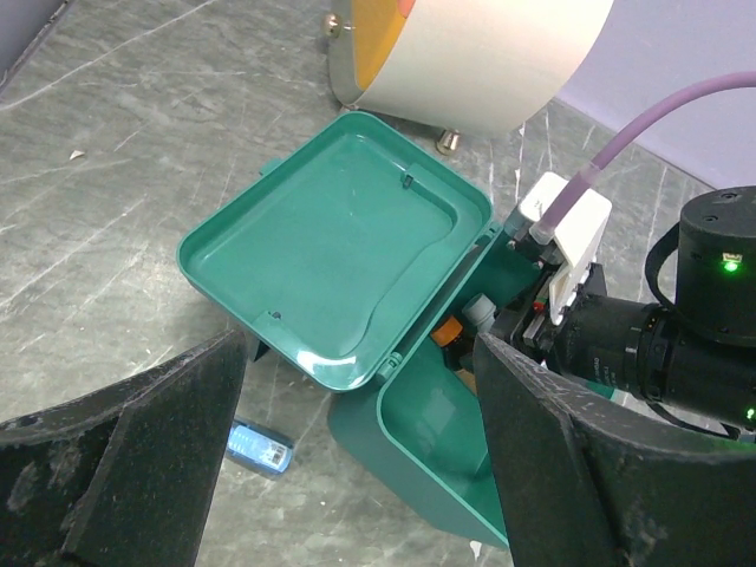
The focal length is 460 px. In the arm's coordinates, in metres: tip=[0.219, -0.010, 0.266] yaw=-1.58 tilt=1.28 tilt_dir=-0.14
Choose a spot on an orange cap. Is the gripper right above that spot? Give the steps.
Orange cap: at (447, 331)
Where the gripper would land: (252, 419)
Error right in the image ~ 0.173 m
Error up in the image ~ 0.090 m
Image right, in the arm's axes = (cos(yaw), sin(yaw)) = (cos(-1.58), sin(-1.58)) = (-0.009, -1.000)
Image up, in the arm's axes = (-sin(yaw), cos(yaw)) = (1.000, -0.009)
Move = error right * image right + error up * image up = 0.173 * (-0.009, -1.000) + 0.090 * (1.000, -0.009) = (0.088, -0.174) m
Target = tip + move = (0.219, -0.010) + (0.088, -0.174) = (0.307, -0.184) m
Length of the move = sqrt(0.088**2 + (-0.174)**2) = 0.195 m
Lined up (within 0.02 m)? 0.195 >= 0.02, so no
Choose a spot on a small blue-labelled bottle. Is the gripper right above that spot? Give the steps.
Small blue-labelled bottle: at (261, 449)
Where the gripper would land: (252, 419)
Error right in the image ~ 0.008 m
Error up in the image ~ -0.023 m
Image right, in the arm's axes = (cos(yaw), sin(yaw)) = (cos(-1.58), sin(-1.58)) = (-0.009, -1.000)
Image up, in the arm's axes = (-sin(yaw), cos(yaw)) = (1.000, -0.009)
Move = error right * image right + error up * image up = 0.008 * (-0.009, -1.000) + (-0.023) * (1.000, -0.009) = (-0.023, -0.008) m
Target = tip + move = (0.219, -0.010) + (-0.023, -0.008) = (0.196, -0.018) m
Length of the move = sqrt((-0.023)**2 + (-0.008)**2) = 0.024 m
Lined up (within 0.02 m)? 0.024 >= 0.02, so no
